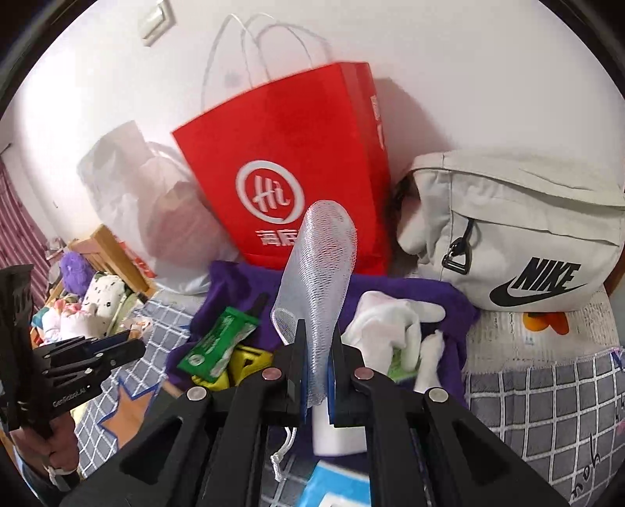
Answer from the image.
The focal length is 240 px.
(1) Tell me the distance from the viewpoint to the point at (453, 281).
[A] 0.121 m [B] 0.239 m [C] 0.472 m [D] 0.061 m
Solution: [B] 0.239 m
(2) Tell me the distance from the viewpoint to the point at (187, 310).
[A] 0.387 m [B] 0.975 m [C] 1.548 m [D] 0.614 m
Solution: [A] 0.387 m
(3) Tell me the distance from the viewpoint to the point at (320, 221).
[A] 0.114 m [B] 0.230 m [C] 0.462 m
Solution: [A] 0.114 m
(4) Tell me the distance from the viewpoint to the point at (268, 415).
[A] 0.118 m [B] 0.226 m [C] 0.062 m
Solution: [C] 0.062 m
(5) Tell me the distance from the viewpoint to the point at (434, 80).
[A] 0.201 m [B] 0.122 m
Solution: [A] 0.201 m
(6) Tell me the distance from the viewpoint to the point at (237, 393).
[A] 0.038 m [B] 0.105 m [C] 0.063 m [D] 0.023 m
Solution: [C] 0.063 m
